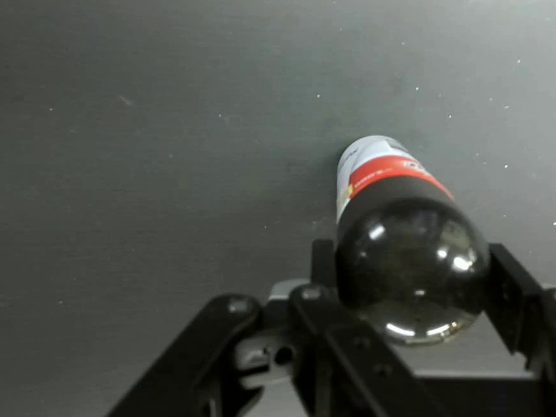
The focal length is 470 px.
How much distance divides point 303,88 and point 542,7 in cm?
15.8

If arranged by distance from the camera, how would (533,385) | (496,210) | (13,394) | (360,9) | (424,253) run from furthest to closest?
1. (13,394)
2. (496,210)
3. (360,9)
4. (424,253)
5. (533,385)

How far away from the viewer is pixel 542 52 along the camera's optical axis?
11.40 inches

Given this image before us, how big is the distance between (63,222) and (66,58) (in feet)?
0.379

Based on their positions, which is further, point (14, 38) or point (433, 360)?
point (433, 360)

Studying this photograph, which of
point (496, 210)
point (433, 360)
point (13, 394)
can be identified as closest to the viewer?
point (496, 210)

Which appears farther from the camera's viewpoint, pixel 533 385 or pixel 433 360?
pixel 433 360

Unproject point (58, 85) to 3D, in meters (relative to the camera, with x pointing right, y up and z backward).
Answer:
(-0.146, 0.083, -0.333)

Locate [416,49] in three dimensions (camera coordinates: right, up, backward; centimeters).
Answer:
(9.0, 10.3, -29.9)

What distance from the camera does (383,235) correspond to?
14.6 cm

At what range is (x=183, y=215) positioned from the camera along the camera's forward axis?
34.9 cm

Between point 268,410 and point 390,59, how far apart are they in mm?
290

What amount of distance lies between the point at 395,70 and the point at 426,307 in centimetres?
20.6

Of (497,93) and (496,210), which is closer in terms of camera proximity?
(497,93)

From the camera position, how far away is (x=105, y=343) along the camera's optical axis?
1.270ft

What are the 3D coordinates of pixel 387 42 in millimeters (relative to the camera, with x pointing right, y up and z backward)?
(71, 107, -300)

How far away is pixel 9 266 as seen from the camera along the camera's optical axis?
0.376 meters

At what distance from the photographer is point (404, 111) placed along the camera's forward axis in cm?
31.0

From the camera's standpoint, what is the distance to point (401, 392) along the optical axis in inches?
3.10

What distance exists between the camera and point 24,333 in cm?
39.2

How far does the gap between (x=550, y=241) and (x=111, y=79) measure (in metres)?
0.326

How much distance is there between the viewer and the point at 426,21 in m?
0.293
